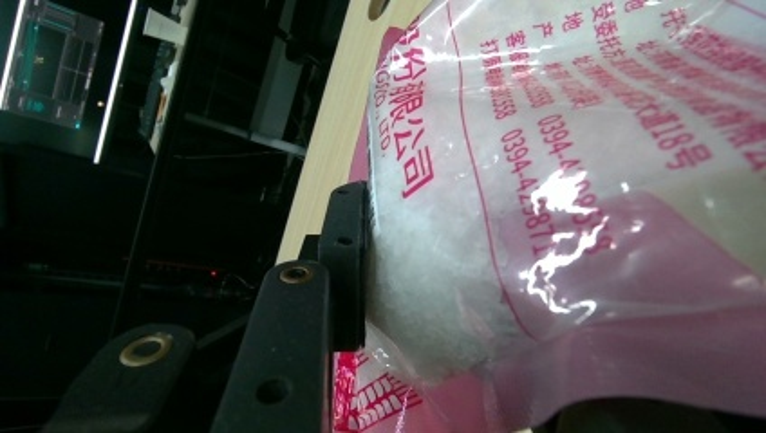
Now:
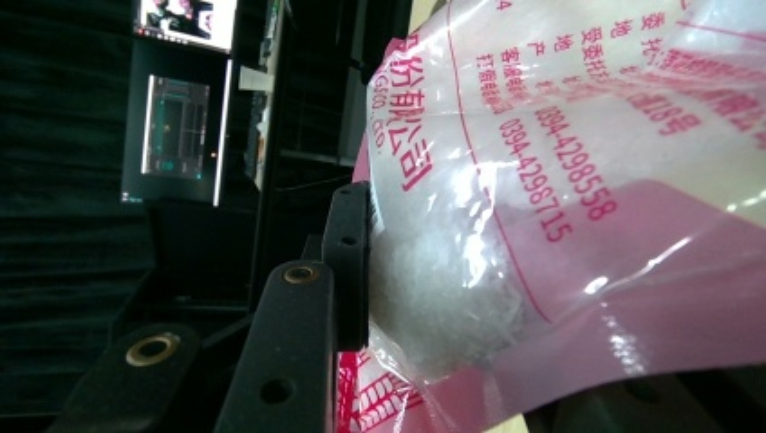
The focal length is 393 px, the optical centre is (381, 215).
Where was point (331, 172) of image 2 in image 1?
[241, 146]
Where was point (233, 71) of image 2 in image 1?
[138, 12]
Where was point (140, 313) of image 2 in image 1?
out of view
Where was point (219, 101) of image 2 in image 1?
[116, 44]
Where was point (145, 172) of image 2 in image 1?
[2, 108]
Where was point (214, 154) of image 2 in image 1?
[101, 103]
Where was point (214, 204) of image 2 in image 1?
[93, 161]
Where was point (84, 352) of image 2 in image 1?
out of view
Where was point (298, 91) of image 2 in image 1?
[214, 52]
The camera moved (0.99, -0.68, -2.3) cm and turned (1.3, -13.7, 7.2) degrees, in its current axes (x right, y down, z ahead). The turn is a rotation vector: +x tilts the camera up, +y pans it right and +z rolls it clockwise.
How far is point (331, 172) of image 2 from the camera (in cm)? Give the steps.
Same point in image 1: (241, 146)
Lens distortion: small
With the camera's turn undone = (241, 146) rotated by (-1.3, 13.7, -7.2) degrees = (334, 170)
Shift in x = 334 − 331 = 3 px, too small to triangulate
Estimated depth ≈ 182.4 cm
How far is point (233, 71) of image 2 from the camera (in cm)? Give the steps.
Same point in image 1: (138, 12)
Lens distortion: small
With the camera's turn undone = (138, 12) rotated by (-1.3, 13.7, -7.2) degrees = (235, 67)
Shift in y = 67 − 71 = -4 px, too small to triangulate
Estimated depth ≈ 167.1 cm
